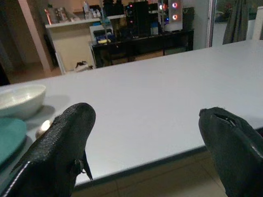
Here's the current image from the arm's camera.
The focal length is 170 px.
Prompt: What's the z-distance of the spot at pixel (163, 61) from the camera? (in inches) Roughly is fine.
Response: 34 in.

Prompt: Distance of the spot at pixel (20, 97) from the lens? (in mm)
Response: 485 mm.

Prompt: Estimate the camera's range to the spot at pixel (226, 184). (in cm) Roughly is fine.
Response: 8 cm.

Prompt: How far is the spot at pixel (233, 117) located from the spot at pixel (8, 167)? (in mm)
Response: 345 mm.

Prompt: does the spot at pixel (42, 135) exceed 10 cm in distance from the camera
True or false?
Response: False.

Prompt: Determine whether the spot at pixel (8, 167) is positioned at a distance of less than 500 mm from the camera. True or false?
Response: True.

